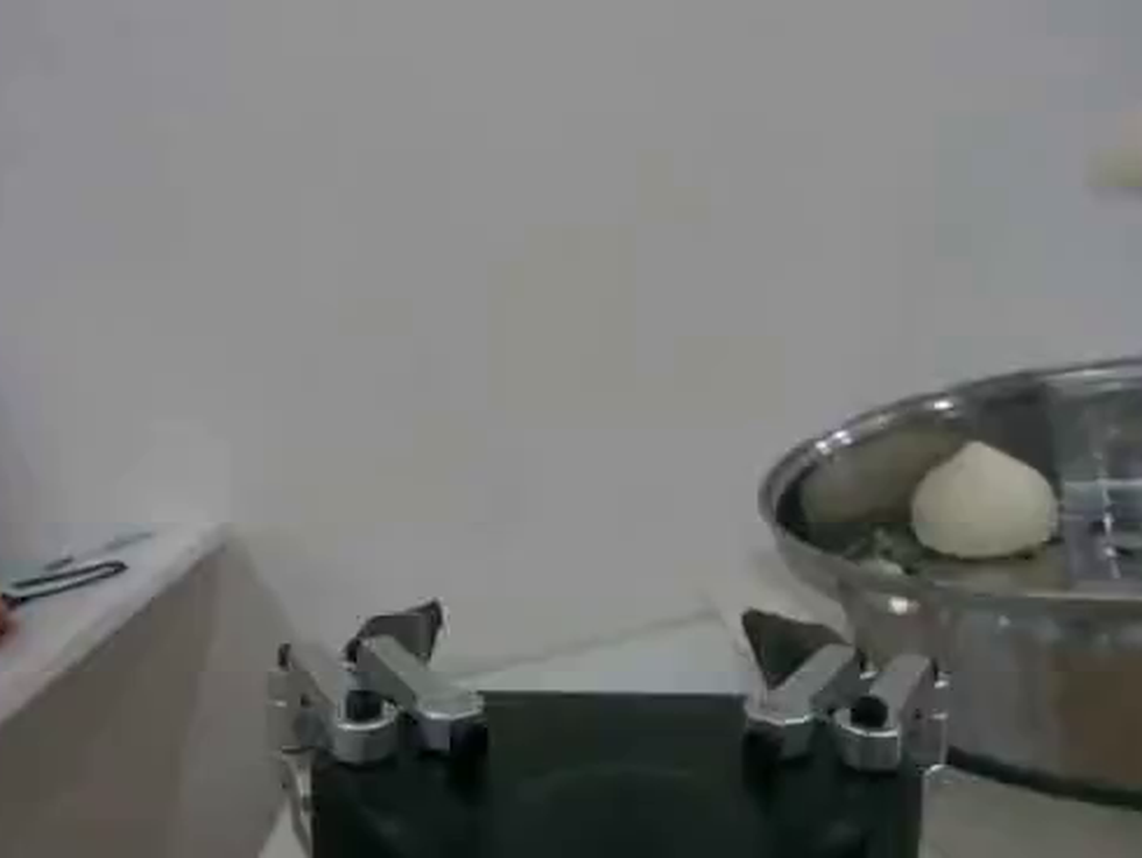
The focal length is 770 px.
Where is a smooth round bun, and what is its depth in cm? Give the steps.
Pixel: (984, 500)
Edge pixels: (983, 441), (983, 558)
Size in the image = 558 - 441 = 117 px
Physical size ≈ 6.5 cm
Distance = focal length * physical size / size in the image = 770 * 6.5 / 117 = 42.8 cm
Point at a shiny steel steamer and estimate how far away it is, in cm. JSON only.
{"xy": [980, 665], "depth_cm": 25.0}
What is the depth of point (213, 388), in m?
0.736
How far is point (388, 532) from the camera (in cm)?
75.9
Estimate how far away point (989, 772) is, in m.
0.261
